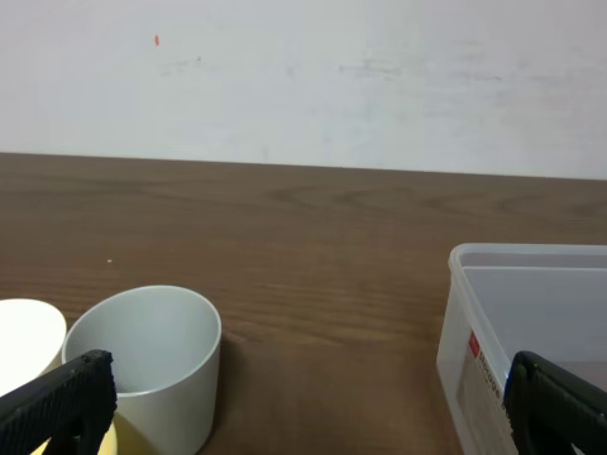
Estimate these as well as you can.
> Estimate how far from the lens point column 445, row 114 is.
Approximately 54.2 cm.
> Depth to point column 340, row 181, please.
About 56.8 cm from the camera.
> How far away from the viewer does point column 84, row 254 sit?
Maybe 40.3 cm.
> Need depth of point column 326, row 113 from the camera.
Looks like 54.6 cm.
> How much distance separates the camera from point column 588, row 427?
It's roughly 6.8 cm from the lens.
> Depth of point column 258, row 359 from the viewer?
30.5 cm or so.
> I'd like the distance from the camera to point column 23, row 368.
Depth: 24.0 cm.
